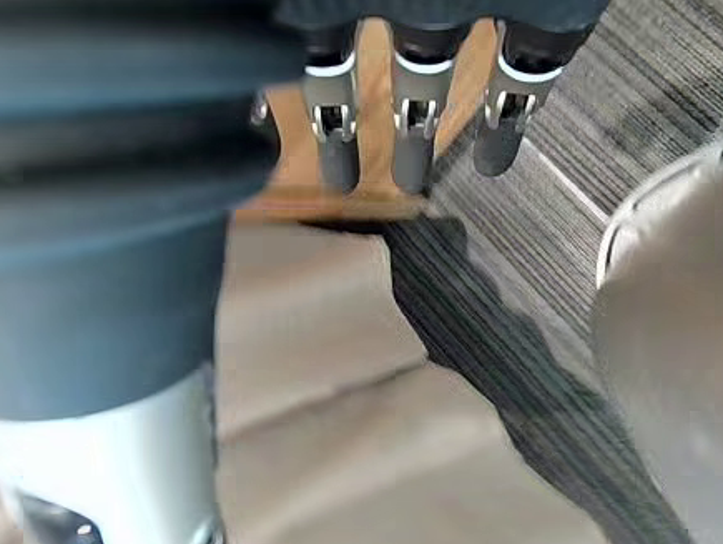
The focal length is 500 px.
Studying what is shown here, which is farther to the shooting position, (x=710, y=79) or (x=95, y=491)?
(x=710, y=79)

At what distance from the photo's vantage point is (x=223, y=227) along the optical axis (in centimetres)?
6.5

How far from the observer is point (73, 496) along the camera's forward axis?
62 millimetres

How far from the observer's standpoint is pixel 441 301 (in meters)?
0.655

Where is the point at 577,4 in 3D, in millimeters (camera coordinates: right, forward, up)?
(33, 79, 41)

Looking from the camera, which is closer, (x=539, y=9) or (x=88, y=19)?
(x=88, y=19)

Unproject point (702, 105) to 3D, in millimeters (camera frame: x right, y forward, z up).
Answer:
(375, 551, 182)

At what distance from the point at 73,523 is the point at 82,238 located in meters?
0.039

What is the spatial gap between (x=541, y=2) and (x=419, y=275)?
595mm

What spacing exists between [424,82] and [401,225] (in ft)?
1.741

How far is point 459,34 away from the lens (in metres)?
0.127

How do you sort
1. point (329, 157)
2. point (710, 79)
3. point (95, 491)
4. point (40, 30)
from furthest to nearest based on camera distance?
1. point (710, 79)
2. point (329, 157)
3. point (95, 491)
4. point (40, 30)

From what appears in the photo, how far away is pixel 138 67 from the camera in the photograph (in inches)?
1.83

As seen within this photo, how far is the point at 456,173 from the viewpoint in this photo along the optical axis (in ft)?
2.154

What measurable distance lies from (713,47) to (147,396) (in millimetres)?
686

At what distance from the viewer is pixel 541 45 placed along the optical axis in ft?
0.383

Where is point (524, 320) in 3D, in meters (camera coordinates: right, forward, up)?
(0.204, 0.617, -0.061)

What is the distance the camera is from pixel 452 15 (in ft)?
0.248

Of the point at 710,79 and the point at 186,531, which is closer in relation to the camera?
the point at 186,531

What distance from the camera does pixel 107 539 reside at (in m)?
0.065

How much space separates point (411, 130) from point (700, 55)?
55.4cm

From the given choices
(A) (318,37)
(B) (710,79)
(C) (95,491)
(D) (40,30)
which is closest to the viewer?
(D) (40,30)
